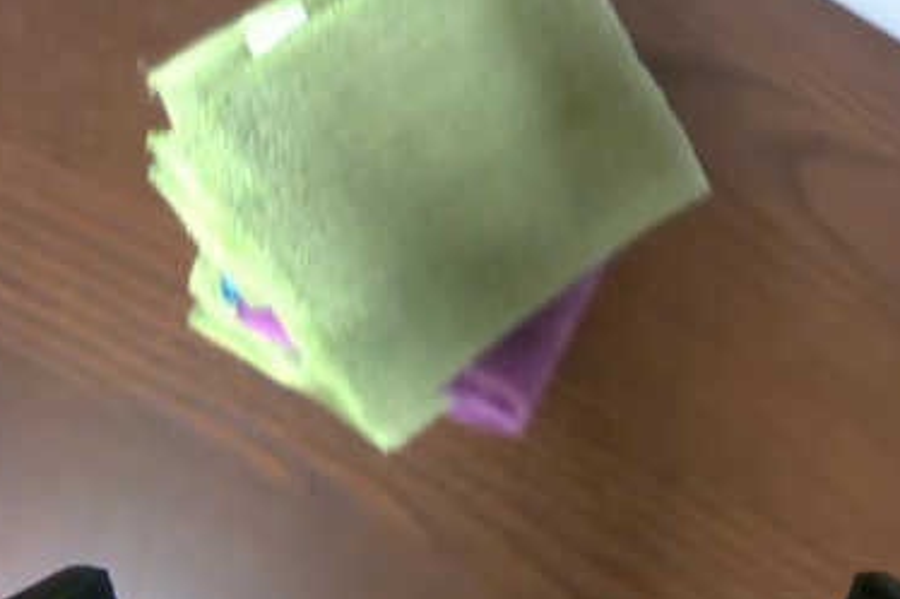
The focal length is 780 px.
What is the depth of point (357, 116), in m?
0.22
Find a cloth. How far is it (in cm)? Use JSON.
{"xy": [419, 159], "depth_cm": 23.2}
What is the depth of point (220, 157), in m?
0.21
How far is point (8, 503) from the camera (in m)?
0.31
